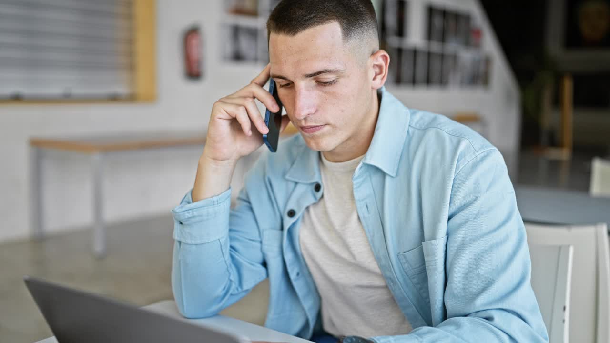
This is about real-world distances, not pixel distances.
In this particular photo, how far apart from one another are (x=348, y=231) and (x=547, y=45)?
14.5m

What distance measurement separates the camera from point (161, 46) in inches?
202

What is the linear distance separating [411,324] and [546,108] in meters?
10.3

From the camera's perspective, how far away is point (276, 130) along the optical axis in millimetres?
1398

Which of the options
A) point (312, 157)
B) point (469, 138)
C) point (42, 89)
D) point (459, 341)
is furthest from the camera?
point (42, 89)

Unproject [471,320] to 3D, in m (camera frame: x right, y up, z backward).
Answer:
(0.27, -0.24, -0.98)

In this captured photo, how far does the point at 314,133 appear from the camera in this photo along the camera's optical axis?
121cm

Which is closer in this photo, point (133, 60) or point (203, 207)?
point (203, 207)

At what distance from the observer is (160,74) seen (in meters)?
5.16

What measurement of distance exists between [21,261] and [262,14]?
342 centimetres

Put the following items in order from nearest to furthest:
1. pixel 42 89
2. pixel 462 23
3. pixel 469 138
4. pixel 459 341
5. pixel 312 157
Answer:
pixel 459 341, pixel 469 138, pixel 312 157, pixel 42 89, pixel 462 23

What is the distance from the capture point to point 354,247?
1273 millimetres

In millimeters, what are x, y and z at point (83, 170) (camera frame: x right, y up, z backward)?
(-1717, 6, -4664)

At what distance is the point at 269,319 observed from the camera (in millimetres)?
1403

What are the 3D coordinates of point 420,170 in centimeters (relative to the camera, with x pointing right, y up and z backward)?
(22, 0, -117)

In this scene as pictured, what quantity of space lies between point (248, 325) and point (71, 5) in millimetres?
4087

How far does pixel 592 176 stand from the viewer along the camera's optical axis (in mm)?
2857

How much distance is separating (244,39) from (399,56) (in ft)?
10.8

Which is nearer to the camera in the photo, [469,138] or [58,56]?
[469,138]

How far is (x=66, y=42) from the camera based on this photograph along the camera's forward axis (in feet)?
14.8

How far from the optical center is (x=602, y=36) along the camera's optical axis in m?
13.8

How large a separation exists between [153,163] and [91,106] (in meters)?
0.78

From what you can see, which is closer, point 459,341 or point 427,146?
point 459,341
